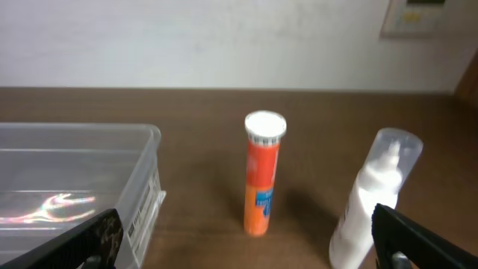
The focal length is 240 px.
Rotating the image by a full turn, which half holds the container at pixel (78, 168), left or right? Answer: left
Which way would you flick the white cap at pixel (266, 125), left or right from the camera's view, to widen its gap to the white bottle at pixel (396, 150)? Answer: left
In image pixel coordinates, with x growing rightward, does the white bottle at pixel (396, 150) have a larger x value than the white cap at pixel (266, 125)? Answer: yes
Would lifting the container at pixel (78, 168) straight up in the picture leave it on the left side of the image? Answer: yes
